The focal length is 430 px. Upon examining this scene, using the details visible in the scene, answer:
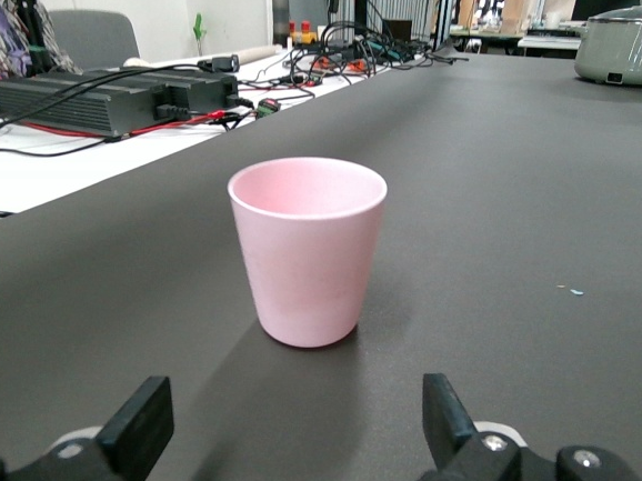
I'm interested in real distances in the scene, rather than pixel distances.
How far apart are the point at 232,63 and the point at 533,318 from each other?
1096mm

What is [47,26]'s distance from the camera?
1.525 m

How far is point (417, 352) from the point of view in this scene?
0.223 meters

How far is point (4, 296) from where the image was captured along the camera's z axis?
0.869 ft

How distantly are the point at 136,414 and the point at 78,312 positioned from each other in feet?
0.504

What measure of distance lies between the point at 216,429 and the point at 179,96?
570 mm

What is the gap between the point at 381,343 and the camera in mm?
230

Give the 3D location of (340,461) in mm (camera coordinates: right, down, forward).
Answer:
(8, 87, 169)

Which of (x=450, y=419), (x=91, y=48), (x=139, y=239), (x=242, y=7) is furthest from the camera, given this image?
(x=242, y=7)

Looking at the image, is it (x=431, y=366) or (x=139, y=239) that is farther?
(x=139, y=239)

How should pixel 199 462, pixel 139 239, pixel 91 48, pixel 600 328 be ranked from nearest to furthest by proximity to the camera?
pixel 199 462 < pixel 600 328 < pixel 139 239 < pixel 91 48

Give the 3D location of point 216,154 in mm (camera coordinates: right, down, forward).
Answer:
(-124, -101, 510)

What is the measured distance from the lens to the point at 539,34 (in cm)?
270.7

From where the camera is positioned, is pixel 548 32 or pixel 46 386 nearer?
pixel 46 386

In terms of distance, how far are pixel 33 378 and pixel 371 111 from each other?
0.630m

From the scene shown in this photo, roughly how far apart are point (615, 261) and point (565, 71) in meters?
1.161

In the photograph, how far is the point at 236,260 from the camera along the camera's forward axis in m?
0.303

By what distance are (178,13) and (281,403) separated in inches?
116.97

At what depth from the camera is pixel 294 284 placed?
0.653ft

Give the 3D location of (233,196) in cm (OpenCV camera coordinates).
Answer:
(-4.0, -2.0, 19.7)

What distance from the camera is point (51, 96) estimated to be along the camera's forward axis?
579 mm

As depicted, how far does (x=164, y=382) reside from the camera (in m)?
0.147

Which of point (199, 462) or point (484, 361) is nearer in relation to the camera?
point (199, 462)
